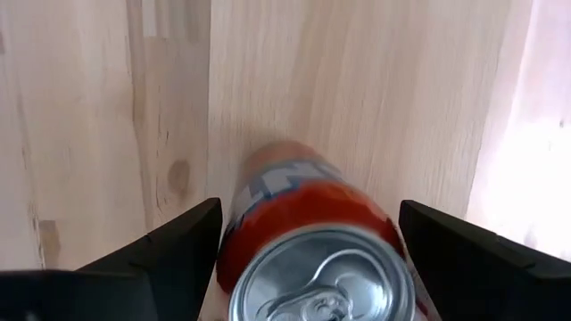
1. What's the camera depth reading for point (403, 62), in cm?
19.2 cm
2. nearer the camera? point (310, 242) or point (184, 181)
point (310, 242)
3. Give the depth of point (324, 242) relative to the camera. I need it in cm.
8.3 cm
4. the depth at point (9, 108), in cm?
21.1 cm
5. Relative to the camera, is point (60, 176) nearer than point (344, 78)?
no
